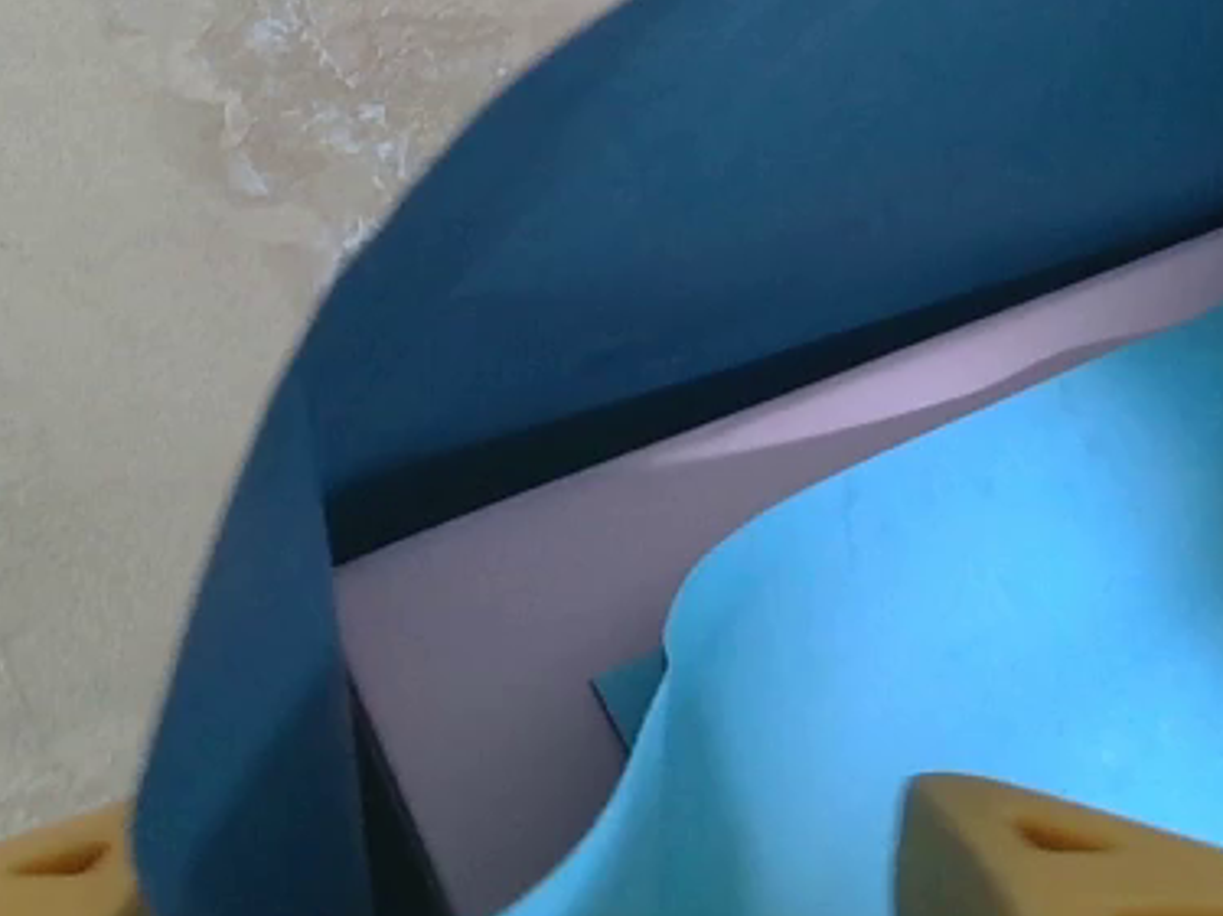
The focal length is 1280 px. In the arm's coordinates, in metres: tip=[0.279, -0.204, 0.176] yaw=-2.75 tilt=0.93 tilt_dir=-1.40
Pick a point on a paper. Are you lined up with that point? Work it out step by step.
Paper: at (976, 581)
Where the gripper would land if lowered straight down: (486, 861)
Error right in the image ≈ 0.048 m
Error up in the image ≈ 0.027 m
Image right, in the arm's axes = (cos(yaw), sin(yaw)) = (cos(-2.75), sin(-2.75)) = (-0.924, -0.382)
Image up, in the arm's axes = (-sin(yaw), cos(yaw)) = (0.382, -0.924)
Move = error right × image right + error up × image up = 0.048 × (-0.924, -0.382) + 0.027 × (0.382, -0.924) = (-0.034, -0.043) m
Target = tip + move = (0.279, -0.204) + (-0.034, -0.043) = (0.245, -0.247) m
Distance to move = √((-0.034)² + (-0.043)²) = 0.055 m
Lined up (within 0.02 m)? 0.055 ≥ 0.02, so no
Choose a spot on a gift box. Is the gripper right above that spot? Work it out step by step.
Gift box: at (490, 663)
Where the gripper would land if lowered straight down: (486, 861)
Error right in the image ≈ 0.000 m
Error up in the image ≈ 0.017 m
Image right, in the arm's axes = (cos(yaw), sin(yaw)) = (cos(-2.75), sin(-2.75)) = (-0.924, -0.382)
Image up, in the arm's axes = (-sin(yaw), cos(yaw)) = (0.382, -0.924)
Move = error right × image right + error up × image up = 0.000 × (-0.924, -0.382) + 0.017 × (0.382, -0.924) = (0.006, -0.016) m
Target = tip + move = (0.279, -0.204) + (0.006, -0.016) = (0.285, -0.220) m
Distance to move = √(0.006² + (-0.016)²) = 0.017 m
Lined up (within 0.02 m)? 0.017 < 0.02, so yes
